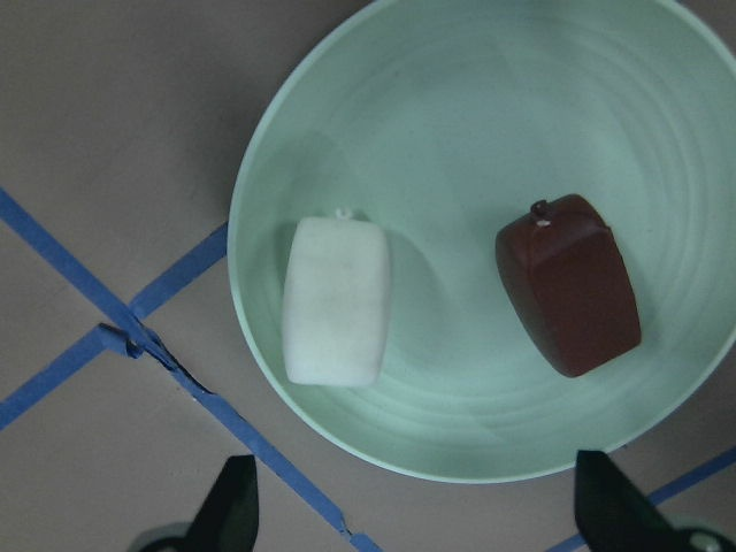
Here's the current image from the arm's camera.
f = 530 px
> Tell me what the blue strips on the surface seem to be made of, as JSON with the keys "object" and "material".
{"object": "blue strips", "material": "adhesive tape"}
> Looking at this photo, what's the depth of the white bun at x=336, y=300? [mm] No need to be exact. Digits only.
179
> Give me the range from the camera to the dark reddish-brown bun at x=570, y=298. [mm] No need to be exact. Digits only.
177
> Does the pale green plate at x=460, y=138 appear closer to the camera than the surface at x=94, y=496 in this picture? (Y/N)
Y
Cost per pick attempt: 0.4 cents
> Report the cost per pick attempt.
0.4 cents
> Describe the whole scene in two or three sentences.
A round, pale green plate holds two rounded, block-like objects, one white and one dark reddish-brown. It sits on a dull grey-brown surface marked with strips of blue tape. Two dark gripper fingers show at the bottom edge of the view.
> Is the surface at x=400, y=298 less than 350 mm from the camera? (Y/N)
Y
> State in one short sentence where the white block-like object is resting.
The white block-like object is on the pale green plate.
